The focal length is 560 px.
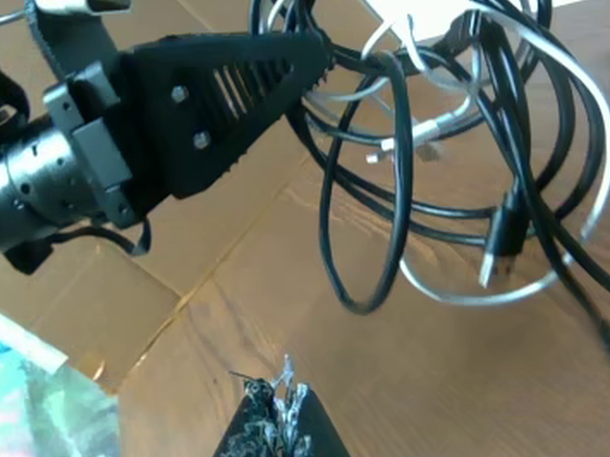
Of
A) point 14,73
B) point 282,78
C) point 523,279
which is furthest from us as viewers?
point 14,73

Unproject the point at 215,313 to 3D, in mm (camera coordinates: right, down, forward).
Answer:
(-138, 130, 844)

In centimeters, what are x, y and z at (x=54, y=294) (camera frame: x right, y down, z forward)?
(-42.7, 11.2, 91.6)

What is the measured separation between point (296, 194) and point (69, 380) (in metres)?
0.52

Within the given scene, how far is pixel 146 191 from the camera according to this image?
0.761 feet

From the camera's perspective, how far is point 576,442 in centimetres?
32.1

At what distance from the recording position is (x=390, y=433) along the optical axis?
427 millimetres

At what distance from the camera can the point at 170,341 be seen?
916 mm

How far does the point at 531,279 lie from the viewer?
42.5 centimetres

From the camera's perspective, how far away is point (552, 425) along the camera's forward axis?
33.8 centimetres

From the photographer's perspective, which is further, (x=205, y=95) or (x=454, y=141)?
(x=454, y=141)

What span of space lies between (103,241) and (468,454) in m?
0.73

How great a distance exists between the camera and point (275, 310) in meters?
0.70

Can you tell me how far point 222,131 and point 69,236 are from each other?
0.10 meters

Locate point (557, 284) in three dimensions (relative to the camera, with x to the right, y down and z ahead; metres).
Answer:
(0.178, 0.040, 0.406)

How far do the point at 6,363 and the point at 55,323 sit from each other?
108 mm

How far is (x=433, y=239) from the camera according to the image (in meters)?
0.55

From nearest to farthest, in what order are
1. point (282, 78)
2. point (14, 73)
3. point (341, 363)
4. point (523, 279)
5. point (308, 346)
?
1. point (282, 78)
2. point (523, 279)
3. point (341, 363)
4. point (308, 346)
5. point (14, 73)

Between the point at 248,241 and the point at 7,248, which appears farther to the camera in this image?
the point at 248,241

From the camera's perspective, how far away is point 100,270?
93.1 centimetres

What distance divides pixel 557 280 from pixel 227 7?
2.334ft

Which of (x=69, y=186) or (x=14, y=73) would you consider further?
(x=14, y=73)

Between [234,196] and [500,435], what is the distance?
2.272ft
